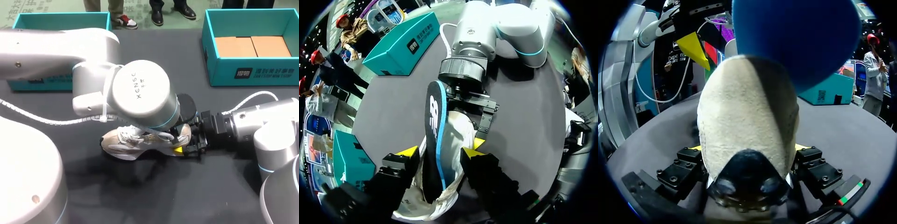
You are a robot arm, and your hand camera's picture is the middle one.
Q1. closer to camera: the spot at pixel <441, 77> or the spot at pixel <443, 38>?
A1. the spot at pixel <441, 77>

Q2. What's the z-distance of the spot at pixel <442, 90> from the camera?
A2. 4.2 inches

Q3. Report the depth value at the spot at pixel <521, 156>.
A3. 6.4 inches

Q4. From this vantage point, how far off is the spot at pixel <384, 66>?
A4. 13.1 inches

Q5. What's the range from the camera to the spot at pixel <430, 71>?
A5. 13.2 inches

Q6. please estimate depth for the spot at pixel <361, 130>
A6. 14.6 inches

